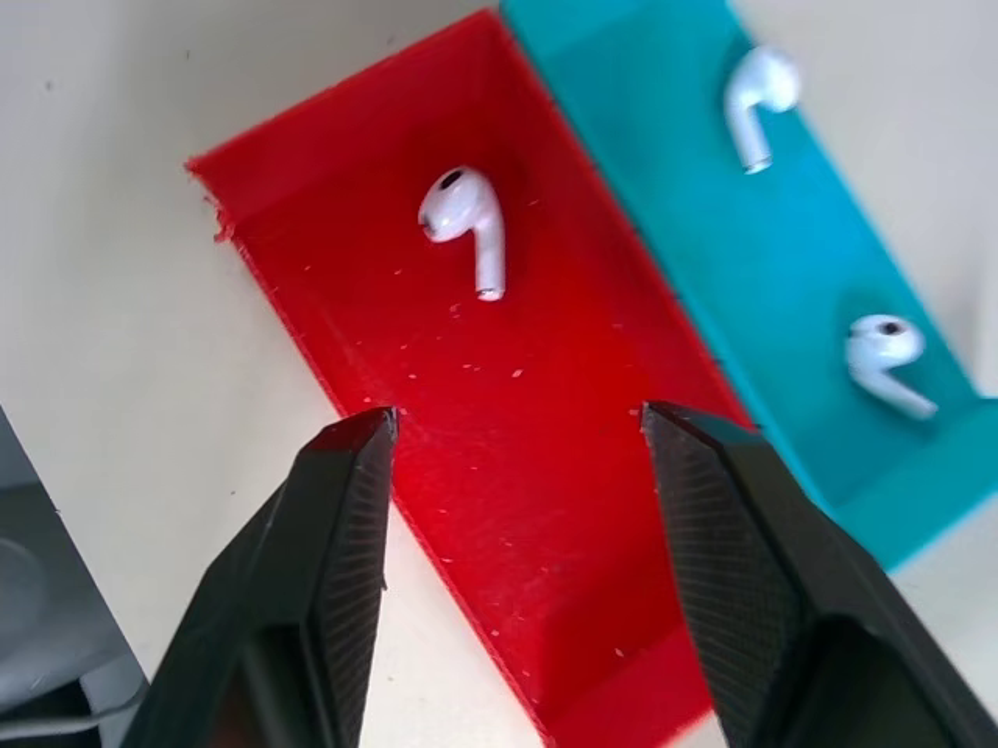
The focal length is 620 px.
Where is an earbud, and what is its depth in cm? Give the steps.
Position in the image: (459, 206)
Edges: (436, 183), (504, 264)
Apparent size = √((504 − 436)² + (264 − 183)²) = 106 px
True size ≈ 2.7 cm
Distance = focal length × true size / apparent size = 620 × 2.7 / 106 = 15.8 cm
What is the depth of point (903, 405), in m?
0.177
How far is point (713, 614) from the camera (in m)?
0.073
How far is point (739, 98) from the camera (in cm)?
17.4
